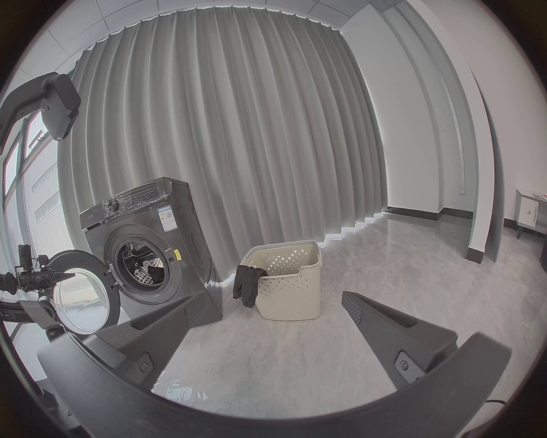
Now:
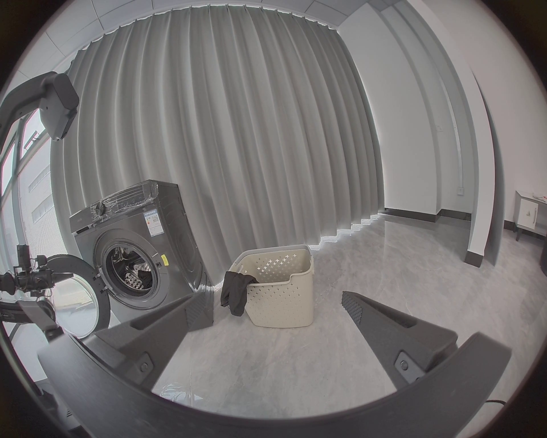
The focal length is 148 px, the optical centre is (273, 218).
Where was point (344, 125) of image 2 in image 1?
[348, 126]
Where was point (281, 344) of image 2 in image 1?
[290, 335]
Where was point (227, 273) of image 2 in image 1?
[239, 266]
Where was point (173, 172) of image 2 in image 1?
[182, 171]
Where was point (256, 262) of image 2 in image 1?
[265, 257]
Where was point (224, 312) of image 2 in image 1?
[233, 306]
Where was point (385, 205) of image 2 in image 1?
[389, 204]
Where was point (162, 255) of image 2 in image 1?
[175, 250]
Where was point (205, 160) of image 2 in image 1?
[214, 160]
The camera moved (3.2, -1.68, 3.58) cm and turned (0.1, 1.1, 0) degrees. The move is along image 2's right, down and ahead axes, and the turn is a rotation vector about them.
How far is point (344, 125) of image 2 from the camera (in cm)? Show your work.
In image 1: (348, 126)
Lens distortion: too large to triangulate
Depth by eye ~ 132.0 cm
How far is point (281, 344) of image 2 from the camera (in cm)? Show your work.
In image 1: (290, 335)
Lens distortion: too large to triangulate
Depth by eye ~ 56.1 cm
